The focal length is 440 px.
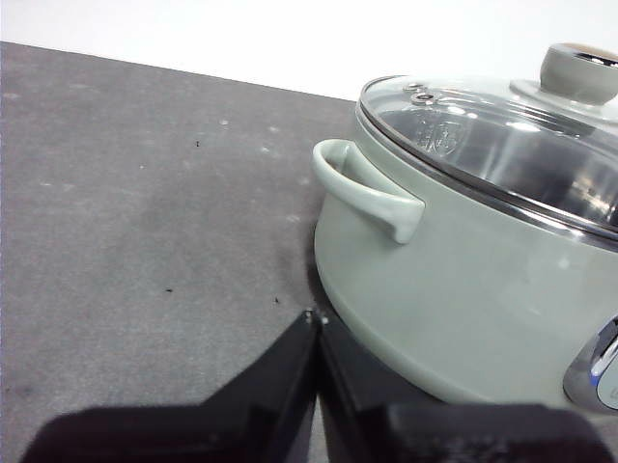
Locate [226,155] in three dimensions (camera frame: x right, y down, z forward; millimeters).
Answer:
(-100, -85, 490)

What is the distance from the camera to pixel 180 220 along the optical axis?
0.372 metres

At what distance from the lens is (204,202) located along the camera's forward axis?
0.402 metres

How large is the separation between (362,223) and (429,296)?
0.185 feet

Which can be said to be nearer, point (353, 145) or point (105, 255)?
point (353, 145)

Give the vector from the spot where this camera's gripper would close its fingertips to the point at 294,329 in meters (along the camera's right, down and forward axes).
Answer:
(-0.005, -0.002, -0.020)

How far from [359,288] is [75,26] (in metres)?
0.652

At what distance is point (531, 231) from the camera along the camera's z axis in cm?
19.0

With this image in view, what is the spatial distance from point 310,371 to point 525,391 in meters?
0.170

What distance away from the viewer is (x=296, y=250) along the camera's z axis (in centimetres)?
37.0

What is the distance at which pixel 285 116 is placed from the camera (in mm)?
639

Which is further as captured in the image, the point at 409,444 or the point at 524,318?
the point at 524,318

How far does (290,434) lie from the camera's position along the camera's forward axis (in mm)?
86

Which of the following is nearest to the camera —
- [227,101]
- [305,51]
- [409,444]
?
[409,444]

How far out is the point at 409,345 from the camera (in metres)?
0.246

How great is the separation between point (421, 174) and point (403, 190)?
14 millimetres

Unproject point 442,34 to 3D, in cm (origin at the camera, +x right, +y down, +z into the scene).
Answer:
(21.8, -34.1, 75.8)

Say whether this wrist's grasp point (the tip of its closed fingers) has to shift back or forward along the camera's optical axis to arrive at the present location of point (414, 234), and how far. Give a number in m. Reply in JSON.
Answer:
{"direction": "forward", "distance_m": 0.089}

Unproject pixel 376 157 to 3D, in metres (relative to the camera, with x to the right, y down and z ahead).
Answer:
(0.032, -0.040, 0.237)

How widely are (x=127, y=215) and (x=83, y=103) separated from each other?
24.8cm

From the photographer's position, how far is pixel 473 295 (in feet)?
0.703

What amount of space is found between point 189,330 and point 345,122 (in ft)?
1.553

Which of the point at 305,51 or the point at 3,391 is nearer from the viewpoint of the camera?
the point at 3,391

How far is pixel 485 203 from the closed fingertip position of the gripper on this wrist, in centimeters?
10.4

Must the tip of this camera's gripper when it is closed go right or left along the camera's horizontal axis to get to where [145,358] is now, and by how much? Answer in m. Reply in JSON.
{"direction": "left", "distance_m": 0.098}

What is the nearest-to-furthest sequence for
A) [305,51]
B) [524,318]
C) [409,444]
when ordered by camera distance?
[409,444] → [524,318] → [305,51]

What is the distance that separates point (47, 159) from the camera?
0.408 meters
